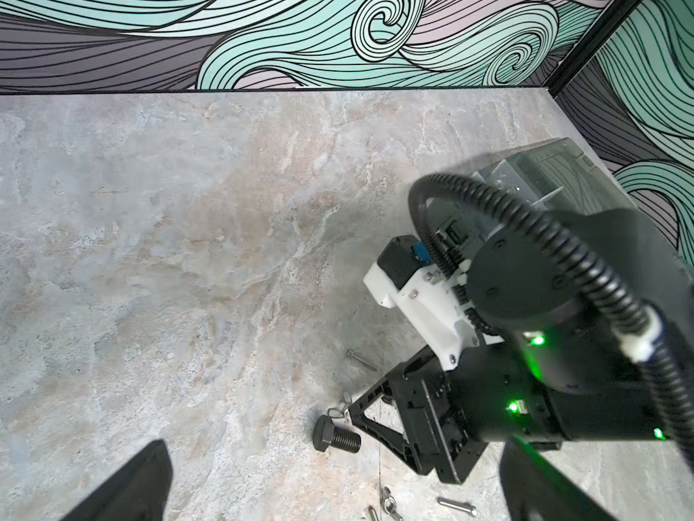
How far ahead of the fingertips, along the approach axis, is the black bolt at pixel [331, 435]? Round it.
About 13cm

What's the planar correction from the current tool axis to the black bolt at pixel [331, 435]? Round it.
1cm left; 17cm down

